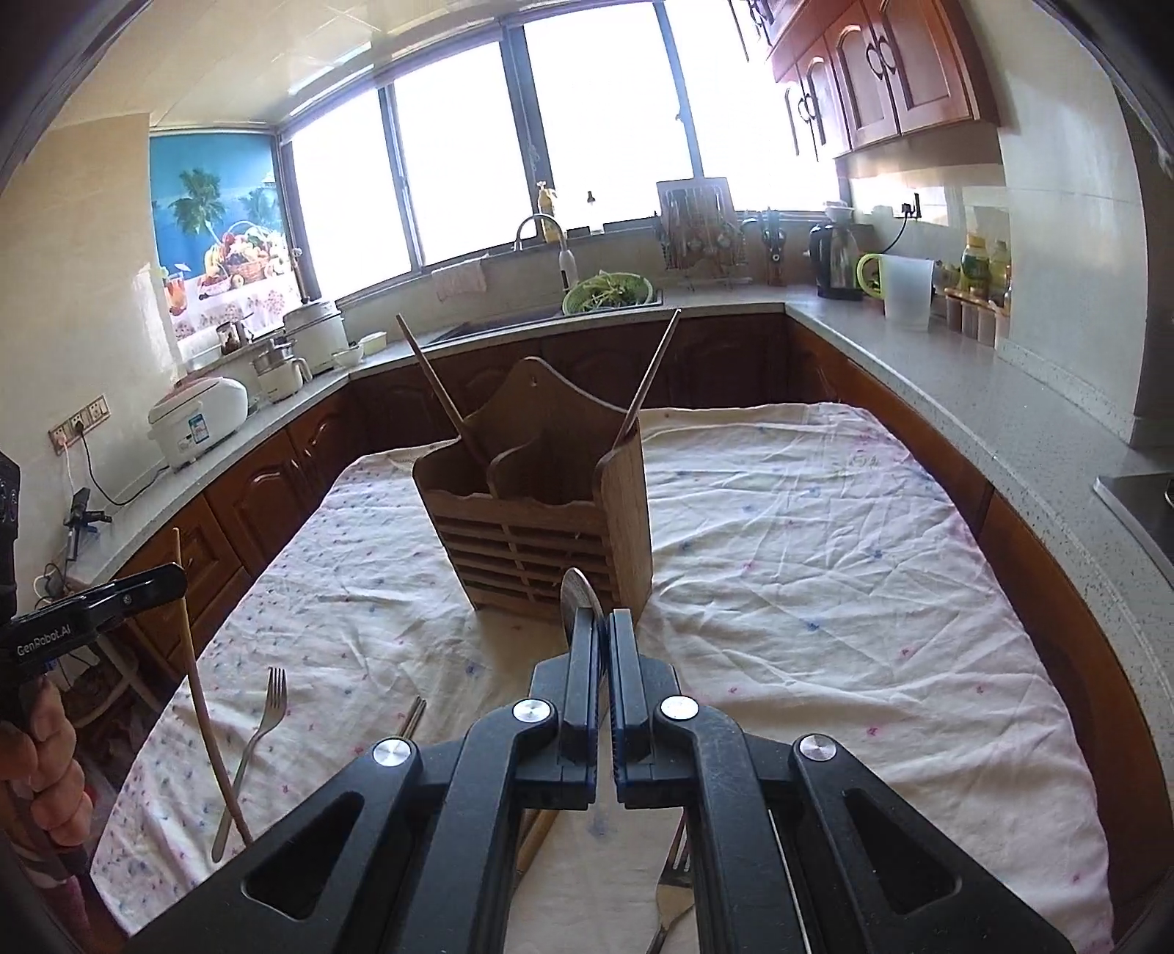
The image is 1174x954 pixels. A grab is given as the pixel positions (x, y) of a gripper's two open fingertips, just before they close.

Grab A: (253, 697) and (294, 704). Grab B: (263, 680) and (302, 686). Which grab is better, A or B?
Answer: B

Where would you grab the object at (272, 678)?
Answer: [[260, 684], [304, 683]]

